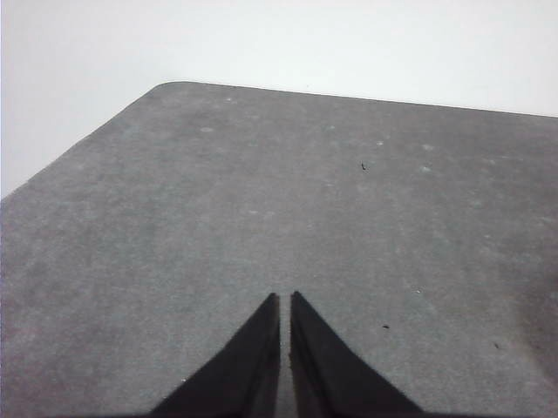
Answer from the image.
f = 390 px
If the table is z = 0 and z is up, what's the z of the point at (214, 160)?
Approximately 0.0 inches.

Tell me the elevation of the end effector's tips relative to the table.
Approximately 4.6 inches.

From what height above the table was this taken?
Approximately 8.2 inches.

